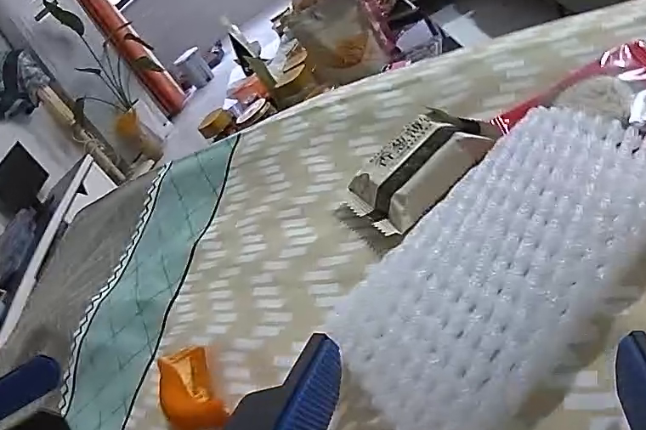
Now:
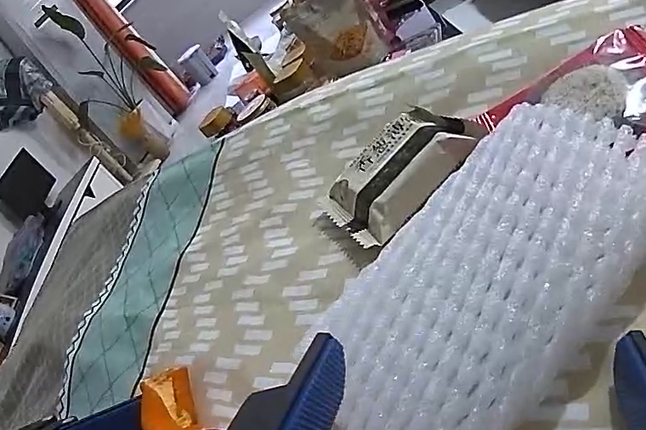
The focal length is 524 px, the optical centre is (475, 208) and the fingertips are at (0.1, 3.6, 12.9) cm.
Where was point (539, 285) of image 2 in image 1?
[555, 262]
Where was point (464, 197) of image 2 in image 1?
[485, 188]
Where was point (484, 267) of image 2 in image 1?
[505, 247]
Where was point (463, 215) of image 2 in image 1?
[485, 203]
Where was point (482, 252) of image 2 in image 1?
[503, 235]
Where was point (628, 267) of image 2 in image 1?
[633, 251]
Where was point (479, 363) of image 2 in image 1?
[501, 331]
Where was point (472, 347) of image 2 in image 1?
[495, 317]
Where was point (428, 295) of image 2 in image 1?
[453, 272]
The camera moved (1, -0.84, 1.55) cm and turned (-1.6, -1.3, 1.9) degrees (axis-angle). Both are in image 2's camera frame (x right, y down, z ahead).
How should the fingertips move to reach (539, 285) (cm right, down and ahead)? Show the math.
In image 1: (555, 262)
Lens distortion: small
Corrected for the turn = (555, 262) rotated by (1.6, 1.3, -1.9) degrees = (569, 245)
Parallax in y = 245 − 285 = -40 px
Pixels from centre = 245 − 208 = 37 px
Depth = (focal length × move down − pixels from centre × move ahead) / parallax = (524 × (-0.84) − 37 × 1.55) / (-40) = (-440.16 − 57.35) / (-40) = -497.51 / (-40) = 12.4 cm
Right of the camera = (x − centre x) × depth / focal length = (539 − 475) × 12.4 / 524 = 1.5 cm
Down from the camera = (y − centre y) × depth / focal length = (285 − 208) × 12.4 / 524 = 1.8 cm
From the fingertips = (right, down, depth) − fingertips = (1.5, 1.8, 12.4) − (0.1, 3.6, 12.9) = (1.4, -1.8, -0.5) cm
Between the fingers? no
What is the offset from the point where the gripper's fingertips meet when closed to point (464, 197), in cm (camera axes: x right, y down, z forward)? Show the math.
In image 1: (485, 188)
Lens distortion: small
Corrected for the turn = (485, 188) rotated by (1.6, 1.3, -1.9) degrees = (496, 173)
Parallax in x = 496 − 464 = 32 px
Pixels from centre = 496 − 475 = 21 px
Depth = (focal length × move right − pixels from centre × move ahead) / parallax = (524 × 1 − 21 × 1.55) / 32 = (524 − 32.55) / 32 = 491.45 / 32 = 15.4 cm
Right of the camera = (x − centre x) × depth / focal length = (464 − 475) × 15.4 / 524 = -0.3 cm
Down from the camera = (y − centre y) × depth / focal length = (197 − 208) × 15.4 / 524 = -0.3 cm
From the fingertips = (right, down, depth) − fingertips = (-0.3, -0.3, 15.4) − (0.1, 3.6, 12.9) = (-0.4, -3.9, 2.5) cm
Between the fingers? no
